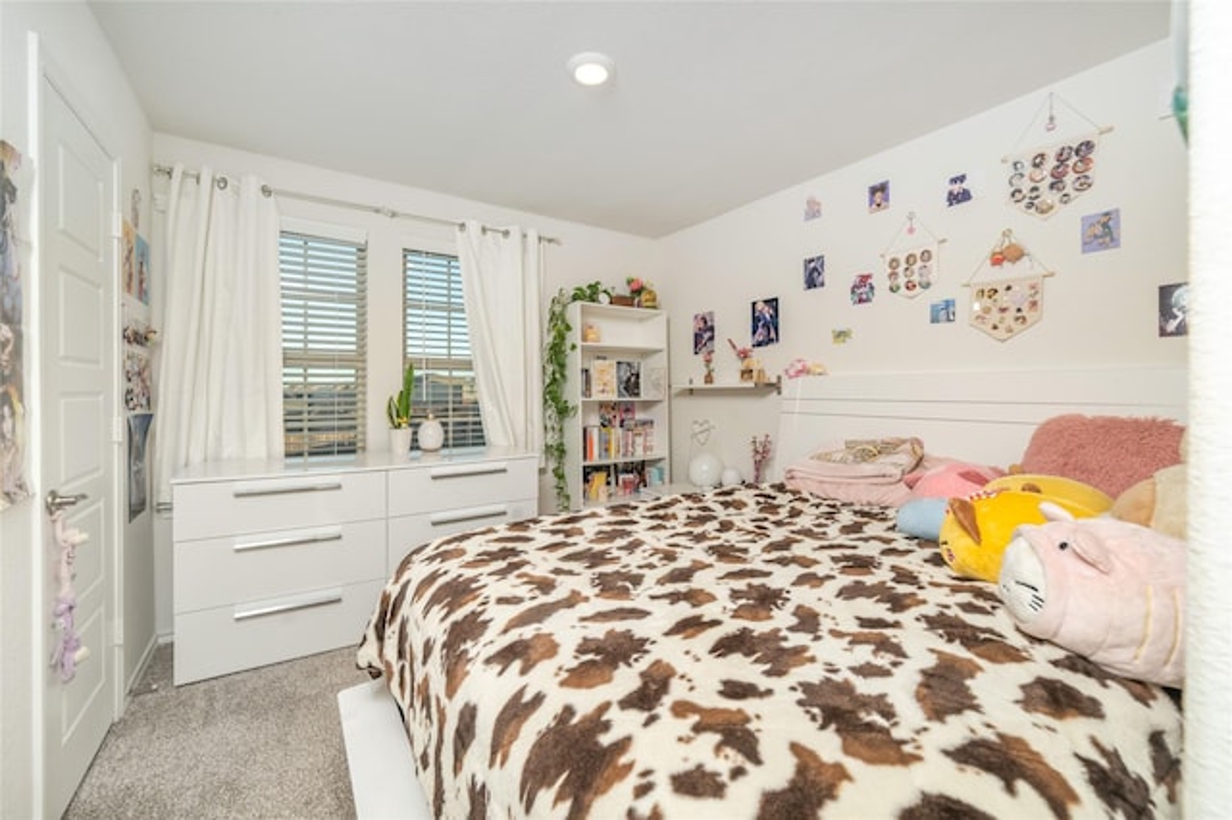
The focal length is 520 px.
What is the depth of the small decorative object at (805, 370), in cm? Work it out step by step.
Edges: (783, 371), (825, 366)
True span ~ 24.1 cm
Span in the image = sqrt((825 - 783)**2 + (371 - 366)**2) = 42 px
Depth = focal length * true span / span in the image = 520 * 24.1 / 42 = 298.4 cm
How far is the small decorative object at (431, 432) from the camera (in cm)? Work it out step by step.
Edges: (430, 413), (430, 452)
True span ~ 23.0 cm
Span in the image = 452 - 413 = 39 px
Depth = focal length * true span / span in the image = 520 * 23.0 / 39 = 306.7 cm
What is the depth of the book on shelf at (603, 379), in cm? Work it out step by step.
Edges: (603, 359), (604, 399)
True span ~ 28.7 cm
Span in the image = sqrt((604 - 603)**2 + (399 - 359)**2) = 40 px
Depth = focal length * true span / span in the image = 520 * 28.7 / 40 = 373.1 cm
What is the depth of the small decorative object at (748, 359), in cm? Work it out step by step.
Edges: (729, 338), (744, 383)
True span ~ 30.1 cm
Span in the image = sqrt((744 - 729)**2 + (383 - 338)**2) = 47 px
Depth = focal length * true span / span in the image = 520 * 30.1 / 47 = 333.0 cm
